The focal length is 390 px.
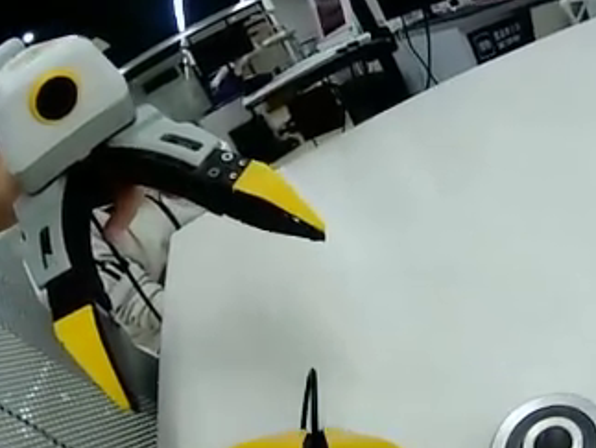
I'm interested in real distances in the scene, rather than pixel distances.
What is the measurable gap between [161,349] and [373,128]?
0.407 m

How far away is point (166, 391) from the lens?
9.21 inches

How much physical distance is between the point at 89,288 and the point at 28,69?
0.353ft

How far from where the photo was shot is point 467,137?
361mm

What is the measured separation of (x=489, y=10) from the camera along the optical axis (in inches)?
63.20

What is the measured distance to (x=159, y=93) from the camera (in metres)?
4.446

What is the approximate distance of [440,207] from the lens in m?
0.272

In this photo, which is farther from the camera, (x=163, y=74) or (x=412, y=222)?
(x=163, y=74)

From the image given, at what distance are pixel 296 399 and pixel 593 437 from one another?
0.453 feet

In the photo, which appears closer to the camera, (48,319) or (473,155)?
(48,319)

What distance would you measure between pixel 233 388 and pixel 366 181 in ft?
0.795

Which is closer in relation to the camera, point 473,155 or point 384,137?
point 473,155

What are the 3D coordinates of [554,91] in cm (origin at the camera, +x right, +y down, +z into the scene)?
(29.3, -15.7, 36.1)

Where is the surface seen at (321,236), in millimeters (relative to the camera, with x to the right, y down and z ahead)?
(11, 6, 174)

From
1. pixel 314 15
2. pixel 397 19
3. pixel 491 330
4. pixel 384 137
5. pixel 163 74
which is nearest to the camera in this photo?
pixel 491 330

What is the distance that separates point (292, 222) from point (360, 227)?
0.455 ft

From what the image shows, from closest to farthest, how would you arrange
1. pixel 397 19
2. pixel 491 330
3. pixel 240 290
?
pixel 491 330, pixel 240 290, pixel 397 19

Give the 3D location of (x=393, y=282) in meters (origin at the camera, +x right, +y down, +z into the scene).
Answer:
(0.057, 0.035, 0.225)

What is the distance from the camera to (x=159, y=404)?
0.224m

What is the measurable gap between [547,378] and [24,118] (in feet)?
0.830

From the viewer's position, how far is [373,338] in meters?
0.194

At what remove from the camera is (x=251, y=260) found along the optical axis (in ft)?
1.130

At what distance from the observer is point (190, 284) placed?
0.364 metres
